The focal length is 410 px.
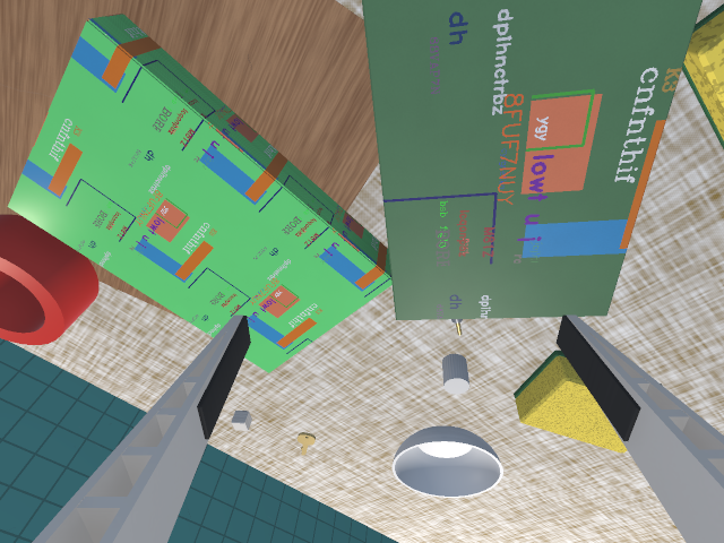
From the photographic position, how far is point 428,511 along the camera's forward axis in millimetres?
586

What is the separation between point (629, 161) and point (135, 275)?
0.336 m

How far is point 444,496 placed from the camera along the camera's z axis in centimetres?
47.8

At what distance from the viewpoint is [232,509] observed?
2.318 feet

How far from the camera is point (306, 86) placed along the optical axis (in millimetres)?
257

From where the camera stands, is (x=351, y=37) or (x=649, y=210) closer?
(x=351, y=37)

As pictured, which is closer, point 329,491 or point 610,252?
point 610,252

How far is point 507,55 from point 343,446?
1.519 feet

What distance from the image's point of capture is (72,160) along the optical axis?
0.268 m

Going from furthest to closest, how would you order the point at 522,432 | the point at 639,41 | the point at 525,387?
1. the point at 522,432
2. the point at 525,387
3. the point at 639,41

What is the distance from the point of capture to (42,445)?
578 mm

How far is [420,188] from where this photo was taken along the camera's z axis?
0.203m

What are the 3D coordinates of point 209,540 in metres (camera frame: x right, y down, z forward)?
(-0.245, 0.432, 0.657)

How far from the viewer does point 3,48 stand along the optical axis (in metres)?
0.262

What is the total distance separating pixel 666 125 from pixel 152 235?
0.348 m

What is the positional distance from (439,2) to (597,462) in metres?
0.509

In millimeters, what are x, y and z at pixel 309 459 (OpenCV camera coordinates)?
(-69, 246, 533)
